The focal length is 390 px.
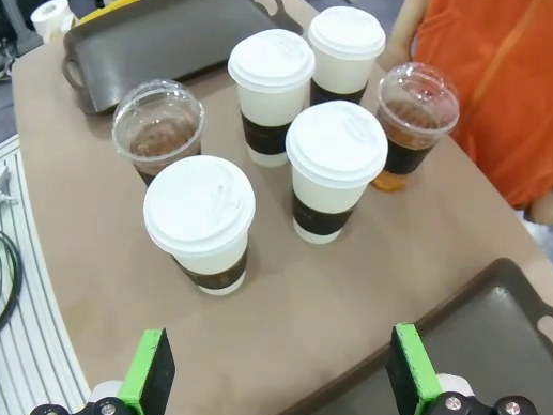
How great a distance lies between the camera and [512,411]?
78mm

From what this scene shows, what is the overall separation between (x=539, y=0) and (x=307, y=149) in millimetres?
380

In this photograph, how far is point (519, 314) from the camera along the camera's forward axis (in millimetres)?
413

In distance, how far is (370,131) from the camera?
331 millimetres

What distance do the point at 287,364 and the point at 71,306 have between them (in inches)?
10.44

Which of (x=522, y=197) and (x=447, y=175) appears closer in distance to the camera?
(x=447, y=175)

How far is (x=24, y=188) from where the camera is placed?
0.656 meters

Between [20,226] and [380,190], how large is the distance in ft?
2.045

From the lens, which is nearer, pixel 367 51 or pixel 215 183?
pixel 215 183

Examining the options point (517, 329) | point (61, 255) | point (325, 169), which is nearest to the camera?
point (325, 169)

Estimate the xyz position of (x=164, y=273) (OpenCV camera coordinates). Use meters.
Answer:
(-0.132, 0.076, 0.438)

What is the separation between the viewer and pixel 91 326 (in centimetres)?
40.2

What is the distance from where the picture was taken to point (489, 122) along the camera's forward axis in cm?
53.2

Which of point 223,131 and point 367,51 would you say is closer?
point 367,51

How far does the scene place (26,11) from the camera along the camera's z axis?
6.165ft

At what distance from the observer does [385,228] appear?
18.59 inches

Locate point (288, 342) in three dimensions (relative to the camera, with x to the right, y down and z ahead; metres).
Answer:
(0.012, 0.146, 0.402)

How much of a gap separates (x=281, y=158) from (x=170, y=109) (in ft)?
0.646

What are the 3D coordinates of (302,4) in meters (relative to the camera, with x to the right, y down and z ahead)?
(0.049, -0.410, 0.711)

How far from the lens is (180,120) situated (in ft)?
1.122

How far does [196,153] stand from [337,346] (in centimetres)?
25.2

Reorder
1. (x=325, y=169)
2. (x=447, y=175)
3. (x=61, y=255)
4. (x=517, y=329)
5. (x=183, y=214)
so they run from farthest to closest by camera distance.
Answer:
(x=447, y=175), (x=61, y=255), (x=517, y=329), (x=325, y=169), (x=183, y=214)

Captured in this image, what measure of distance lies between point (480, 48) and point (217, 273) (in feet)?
1.599
